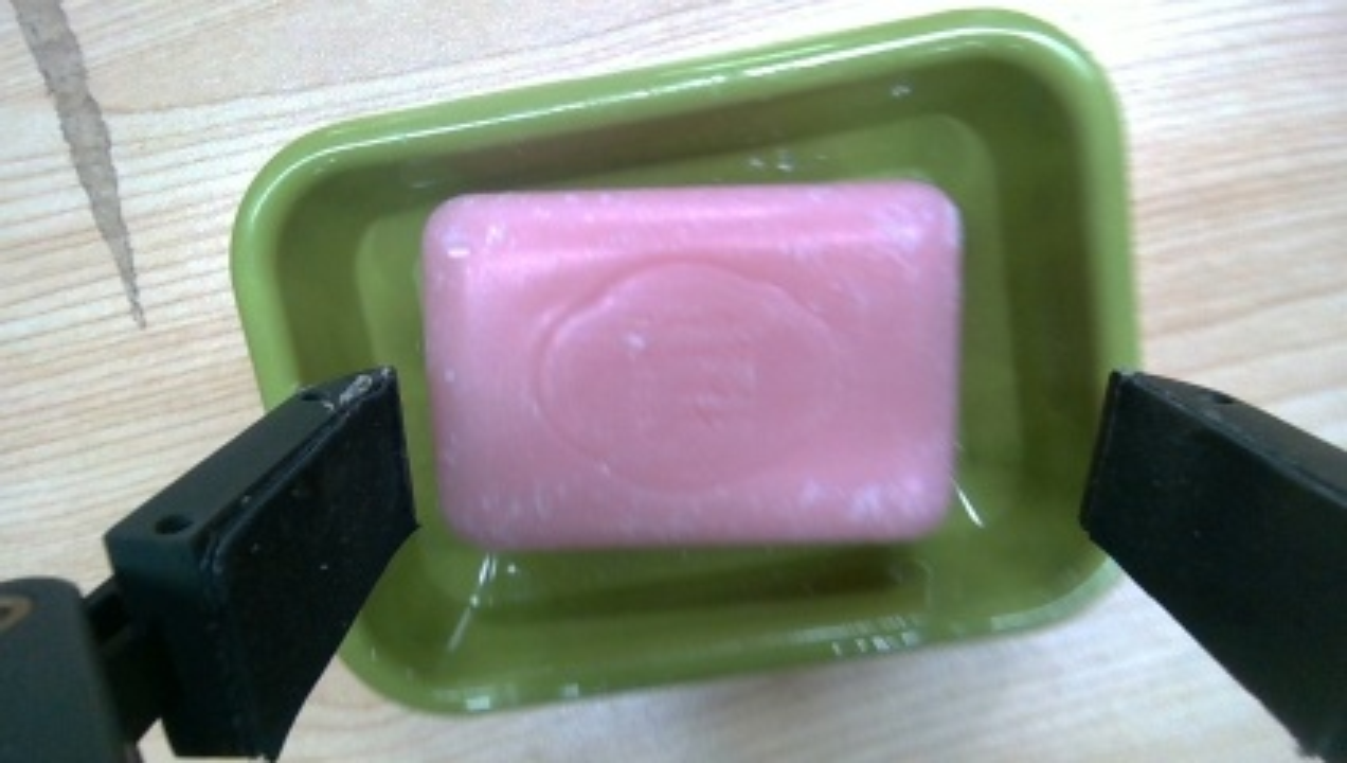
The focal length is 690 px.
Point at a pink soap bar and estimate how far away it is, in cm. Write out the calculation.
Location: (694, 338)
Edge pixels: (428, 372), (959, 359)
Span in pixels = √((959 − 428)² + (372 − 359)²) = 531 px
Physical span ≈ 7.1 cm
Distance = focal length × physical span ÷ span in pixels = 690 × 7.1 ÷ 531 = 9.2 cm
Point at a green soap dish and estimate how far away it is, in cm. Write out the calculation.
Location: (957, 100)
Edge pixels: (653, 72), (758, 664)
Span in pixels = √((758 − 653)² + (664 − 72)²) = 601 px
Physical span ≈ 9.0 cm
Distance = focal length × physical span ÷ span in pixels = 690 × 9.0 ÷ 601 = 10.3 cm
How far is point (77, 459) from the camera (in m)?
0.14
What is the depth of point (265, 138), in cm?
13.2
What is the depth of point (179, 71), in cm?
13.0
